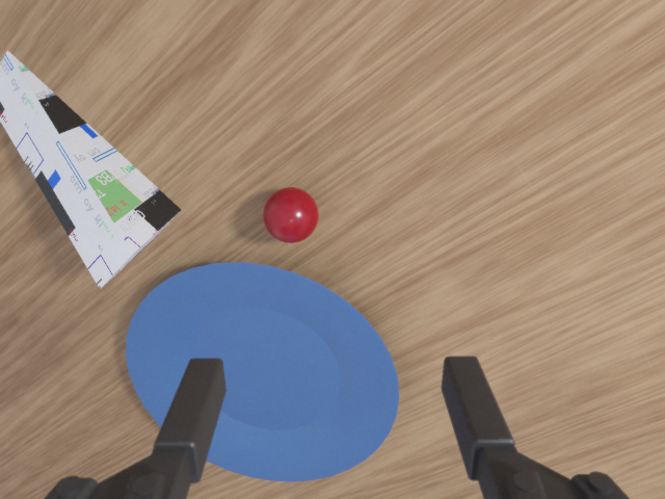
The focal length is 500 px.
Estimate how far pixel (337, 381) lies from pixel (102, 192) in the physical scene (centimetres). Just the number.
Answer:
23.6
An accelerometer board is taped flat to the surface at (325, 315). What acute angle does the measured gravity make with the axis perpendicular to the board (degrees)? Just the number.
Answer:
18
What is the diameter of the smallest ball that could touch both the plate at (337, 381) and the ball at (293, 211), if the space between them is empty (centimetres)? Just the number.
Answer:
2.5
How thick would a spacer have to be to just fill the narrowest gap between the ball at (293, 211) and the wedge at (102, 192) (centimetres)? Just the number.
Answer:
7.1
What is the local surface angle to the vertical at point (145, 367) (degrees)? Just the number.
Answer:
72
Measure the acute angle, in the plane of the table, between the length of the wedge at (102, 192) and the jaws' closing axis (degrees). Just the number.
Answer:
46
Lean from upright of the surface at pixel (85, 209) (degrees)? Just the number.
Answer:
65
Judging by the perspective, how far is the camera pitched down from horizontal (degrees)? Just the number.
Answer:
61
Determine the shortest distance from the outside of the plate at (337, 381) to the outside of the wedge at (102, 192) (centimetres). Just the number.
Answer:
2.8
